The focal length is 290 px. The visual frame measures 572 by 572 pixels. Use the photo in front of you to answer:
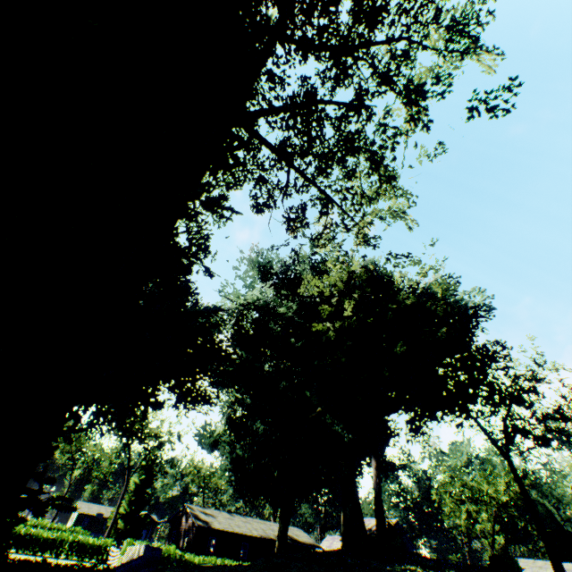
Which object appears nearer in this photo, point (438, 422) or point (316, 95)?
point (316, 95)

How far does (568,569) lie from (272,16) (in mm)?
62689

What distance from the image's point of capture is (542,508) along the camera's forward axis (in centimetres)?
6838

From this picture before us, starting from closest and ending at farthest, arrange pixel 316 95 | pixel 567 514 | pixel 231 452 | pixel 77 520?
pixel 316 95 < pixel 231 452 < pixel 567 514 < pixel 77 520

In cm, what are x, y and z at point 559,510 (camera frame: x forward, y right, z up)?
(6575, 6277, -5168)

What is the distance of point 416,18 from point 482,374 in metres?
28.1

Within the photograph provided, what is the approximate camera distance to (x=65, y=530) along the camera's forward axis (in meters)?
47.1

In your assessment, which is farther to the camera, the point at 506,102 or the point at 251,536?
the point at 251,536

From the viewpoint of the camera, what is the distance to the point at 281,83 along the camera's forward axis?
834 centimetres

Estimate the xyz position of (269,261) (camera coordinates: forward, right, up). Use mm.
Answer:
(32688, -1890, 2809)

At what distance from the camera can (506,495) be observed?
55.1m

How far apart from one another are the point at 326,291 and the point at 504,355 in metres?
17.8

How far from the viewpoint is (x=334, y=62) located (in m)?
6.27

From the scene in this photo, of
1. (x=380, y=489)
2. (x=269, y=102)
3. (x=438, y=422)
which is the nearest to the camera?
(x=269, y=102)

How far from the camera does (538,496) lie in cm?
7094

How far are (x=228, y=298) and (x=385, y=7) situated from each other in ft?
84.2

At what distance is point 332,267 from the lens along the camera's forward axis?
10242 mm

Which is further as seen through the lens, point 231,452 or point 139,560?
point 231,452

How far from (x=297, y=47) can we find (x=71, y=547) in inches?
1835

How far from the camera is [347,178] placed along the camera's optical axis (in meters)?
11.0

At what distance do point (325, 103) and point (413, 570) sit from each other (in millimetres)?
23117

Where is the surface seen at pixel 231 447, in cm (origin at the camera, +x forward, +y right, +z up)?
(3741, -719, -2110)

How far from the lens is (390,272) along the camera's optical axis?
2595 centimetres
